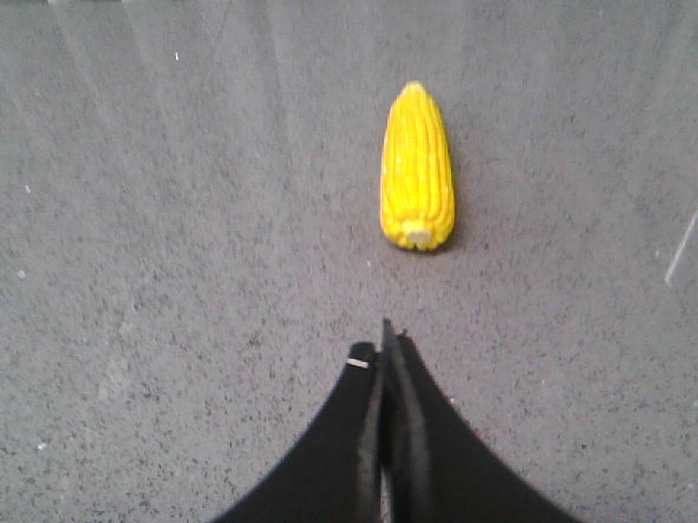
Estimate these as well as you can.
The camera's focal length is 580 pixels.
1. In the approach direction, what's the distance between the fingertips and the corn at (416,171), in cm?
Approx. 28.6 centimetres
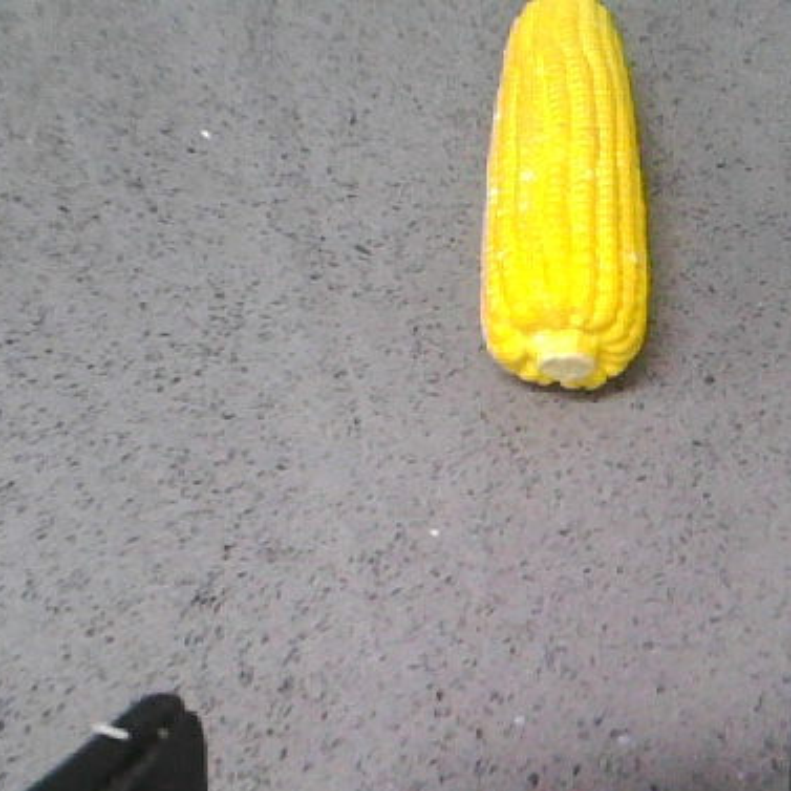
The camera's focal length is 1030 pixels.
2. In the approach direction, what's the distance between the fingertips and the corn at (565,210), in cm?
Approx. 21.8 centimetres
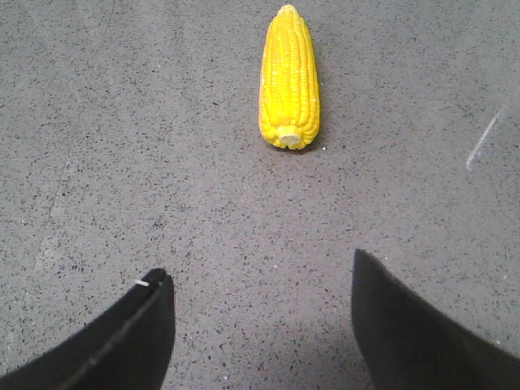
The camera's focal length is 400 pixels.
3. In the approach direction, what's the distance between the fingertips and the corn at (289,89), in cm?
Approx. 23.4 centimetres
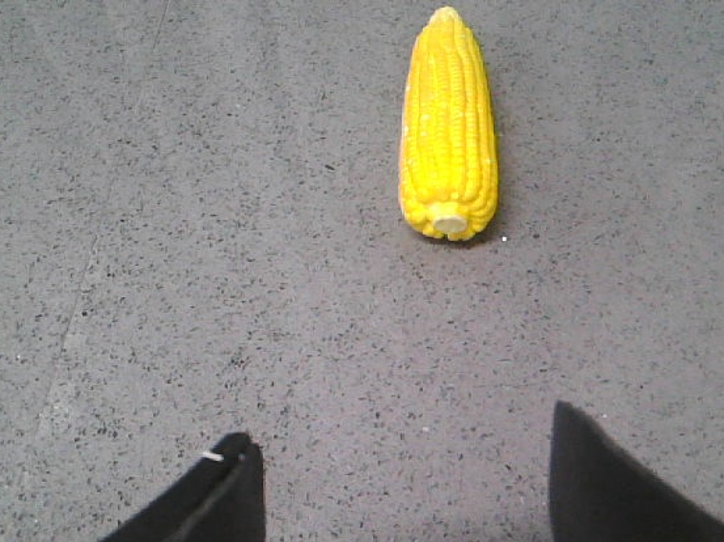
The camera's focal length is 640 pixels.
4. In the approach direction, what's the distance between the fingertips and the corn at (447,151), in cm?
Approx. 22.9 centimetres
